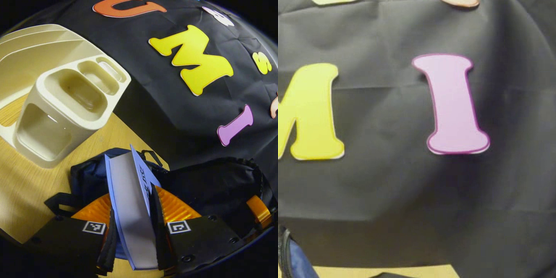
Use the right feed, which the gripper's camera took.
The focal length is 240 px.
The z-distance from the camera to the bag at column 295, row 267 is 11 cm.
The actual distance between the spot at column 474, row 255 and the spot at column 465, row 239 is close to 6 cm.
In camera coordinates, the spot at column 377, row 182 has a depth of 58 cm.
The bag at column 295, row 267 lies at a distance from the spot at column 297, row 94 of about 61 cm.
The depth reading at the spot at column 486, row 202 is 62 cm.
